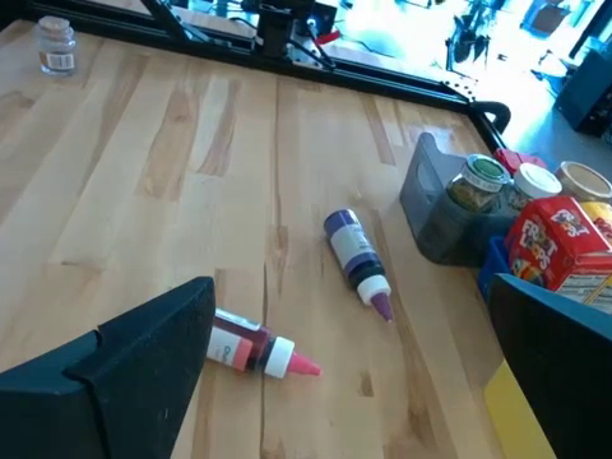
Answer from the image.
The camera sees pixel (508, 96) at a depth of 129 in.
From the lens, pixel (545, 426) is about 3 in away.
From the lens, pixel (559, 97) is about 131 in away.
From the viewpoint of this photo, pixel (533, 49) is 155 in away.
